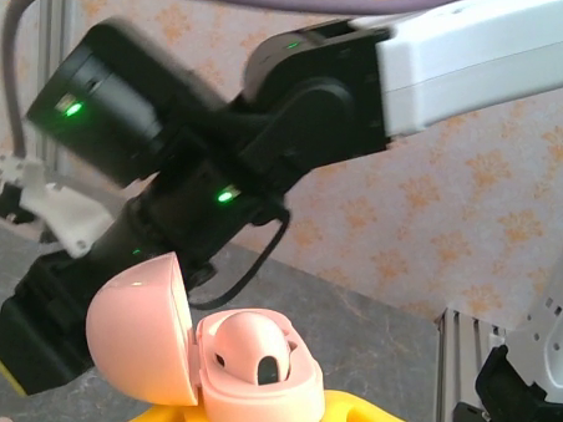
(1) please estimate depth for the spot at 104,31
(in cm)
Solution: It's about 22.2 cm away.
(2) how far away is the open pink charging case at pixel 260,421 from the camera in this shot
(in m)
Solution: The depth is 0.076 m.
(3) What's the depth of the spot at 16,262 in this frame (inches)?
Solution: The camera is 22.8 in from the spot at 16,262.
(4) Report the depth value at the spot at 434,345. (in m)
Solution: 0.653 m.
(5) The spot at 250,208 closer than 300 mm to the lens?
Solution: Yes
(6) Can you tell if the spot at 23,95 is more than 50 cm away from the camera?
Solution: Yes
